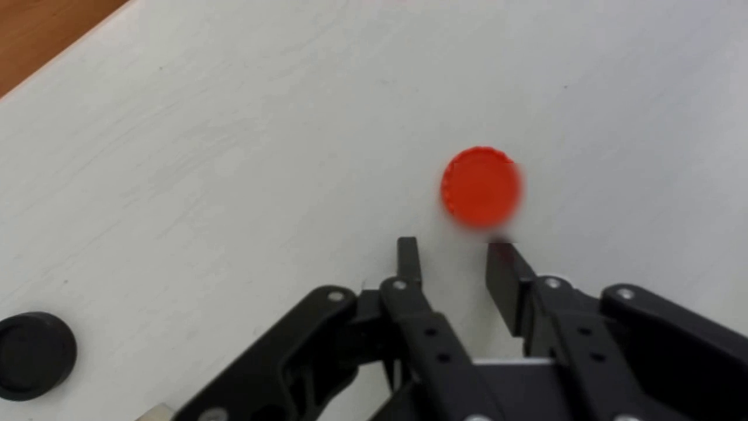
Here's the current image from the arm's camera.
Input: If you pan a magnifier upward starting at the photo's bottom edge, which of the red game disc at (481, 186) or the black game disc at (35, 355) does it pass over first?
A) the red game disc B) the black game disc
Output: B) the black game disc
Input: Taking error as where the robot ended minus where it should be, in image x increasing rightward: if it should be at the black game disc at (35, 355) but ended at the red game disc at (481, 186), is the error negative or positive?
A) positive B) negative
Output: A) positive
Input: If this image were projected onto a thin screen and watched from behind the screen, would the red game disc at (481, 186) appear to the right or left of the black game disc at (35, 355)?
A) right B) left
Output: B) left
